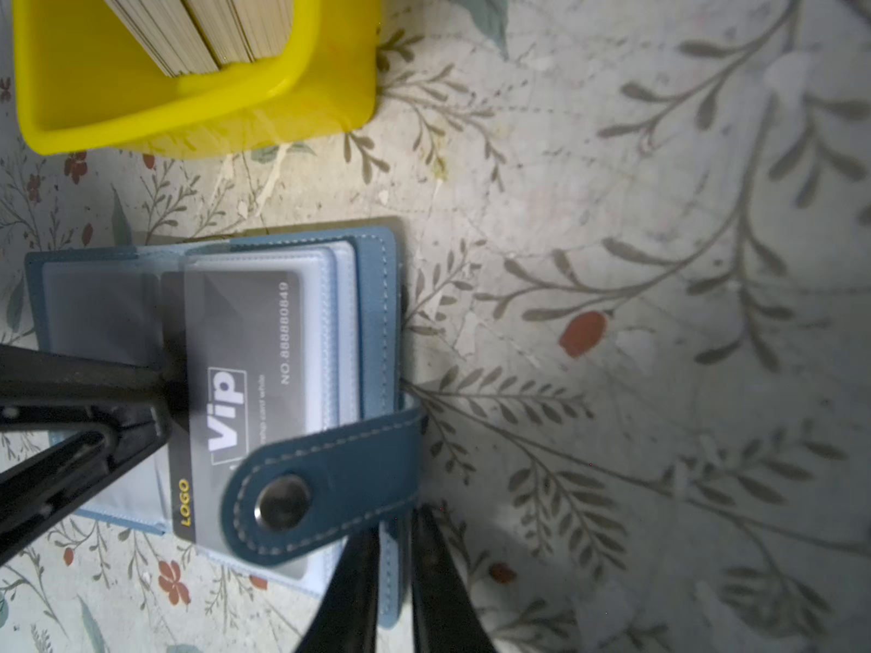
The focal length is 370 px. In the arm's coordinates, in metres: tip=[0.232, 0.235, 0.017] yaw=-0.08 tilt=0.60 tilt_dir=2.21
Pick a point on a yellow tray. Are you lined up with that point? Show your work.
Yellow tray: pixel (96, 93)
Going straight down, the gripper lands at: (400, 529)
Error right in the picture ~ -0.086 m
Error up in the picture ~ 0.110 m
Picture right, in the arm's axes = (cos(yaw), sin(yaw)) = (cos(-0.08), sin(-0.08)) = (0.997, -0.080)
Picture up, in the arm's axes = (-sin(yaw), cos(yaw)) = (0.080, 0.997)
Move = error right * picture right + error up * picture up = -0.086 * (0.997, -0.080) + 0.110 * (0.080, 0.997) = (-0.077, 0.117) m
Target = tip + move = (0.232, 0.235) + (-0.077, 0.117) = (0.155, 0.352) m
Distance to move = sqrt((-0.077)**2 + 0.117**2) = 0.140 m
Lined up (within 0.02 m)? 0.140 >= 0.02, so no
